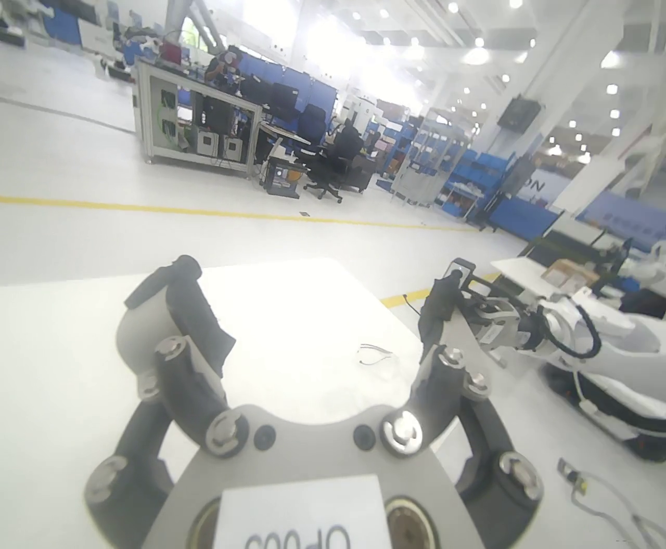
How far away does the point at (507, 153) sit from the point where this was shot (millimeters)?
5122 millimeters from the camera.

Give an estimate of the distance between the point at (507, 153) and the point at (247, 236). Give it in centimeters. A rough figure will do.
The distance is about 611 centimeters.

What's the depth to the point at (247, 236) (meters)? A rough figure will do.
Depth: 2.13 meters.

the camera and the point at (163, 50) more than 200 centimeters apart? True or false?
True

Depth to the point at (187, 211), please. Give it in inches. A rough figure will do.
Roughly 84 inches from the viewpoint.

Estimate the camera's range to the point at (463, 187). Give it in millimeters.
Looks like 5781 millimeters.

